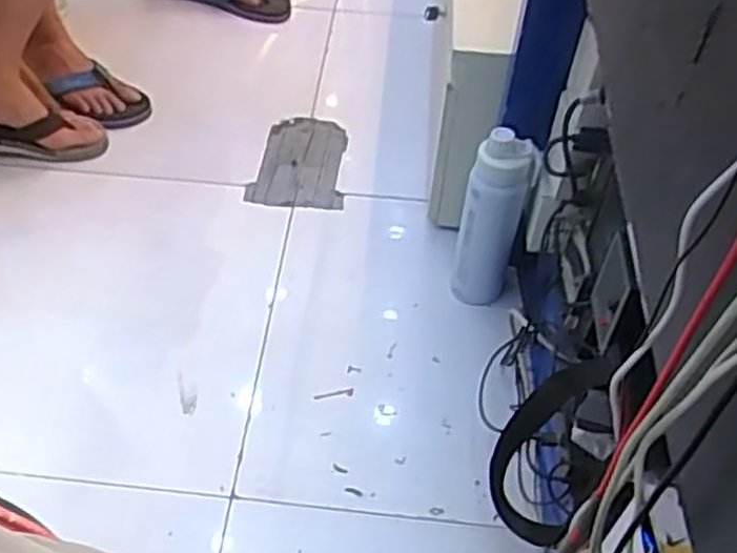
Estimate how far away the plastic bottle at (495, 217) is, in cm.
116.2
